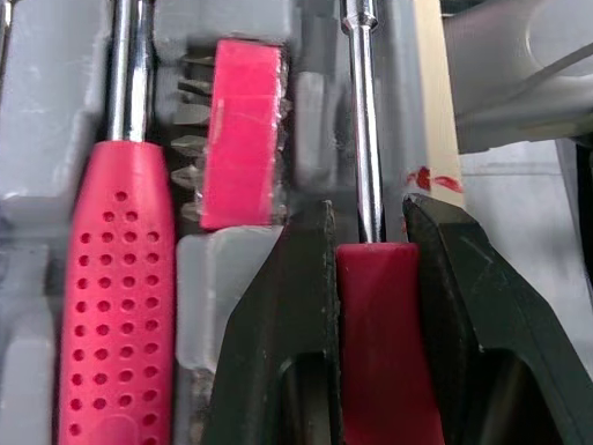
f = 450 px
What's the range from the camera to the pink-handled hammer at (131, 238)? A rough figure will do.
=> Roughly 10 cm from the viewpoint.
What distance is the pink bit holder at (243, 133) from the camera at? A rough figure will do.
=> It's roughly 11 cm from the lens.
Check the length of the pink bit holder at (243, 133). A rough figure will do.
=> About 5 cm, I think.
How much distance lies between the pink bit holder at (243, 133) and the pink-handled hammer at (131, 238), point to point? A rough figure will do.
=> Roughly 3 cm.
